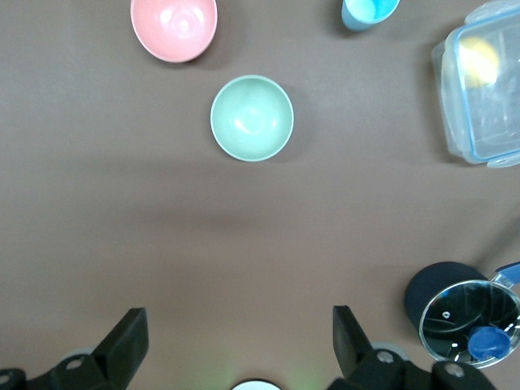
**Question:** Where in the image can you see the green bowl?
**Answer:** (253,118)

